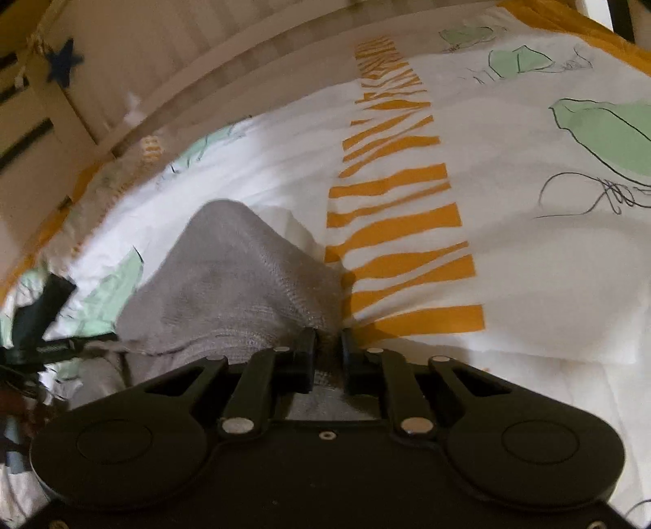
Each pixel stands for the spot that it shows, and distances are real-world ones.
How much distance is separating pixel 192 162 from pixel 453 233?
0.540 m

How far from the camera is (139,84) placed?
809mm

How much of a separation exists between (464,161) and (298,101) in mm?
402

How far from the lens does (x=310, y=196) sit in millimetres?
258

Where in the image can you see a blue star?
[63,61]

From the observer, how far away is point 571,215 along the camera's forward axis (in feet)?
0.410

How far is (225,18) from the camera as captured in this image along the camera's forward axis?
0.642 m

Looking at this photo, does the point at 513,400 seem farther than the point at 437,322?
No

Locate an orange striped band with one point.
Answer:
(399, 228)

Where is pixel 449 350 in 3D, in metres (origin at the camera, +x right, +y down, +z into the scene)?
(0.051, 0.035, 0.118)

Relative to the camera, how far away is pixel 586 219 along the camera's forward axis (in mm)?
118

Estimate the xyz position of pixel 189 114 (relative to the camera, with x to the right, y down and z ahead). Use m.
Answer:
(-0.486, -0.535, 0.869)

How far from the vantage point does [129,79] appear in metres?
0.790

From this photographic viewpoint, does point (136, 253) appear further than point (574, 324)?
Yes

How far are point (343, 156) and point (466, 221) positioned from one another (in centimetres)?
15.6

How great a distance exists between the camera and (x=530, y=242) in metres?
0.130

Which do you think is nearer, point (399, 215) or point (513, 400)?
point (513, 400)

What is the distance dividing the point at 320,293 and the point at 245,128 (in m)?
0.457

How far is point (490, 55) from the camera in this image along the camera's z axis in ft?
1.082
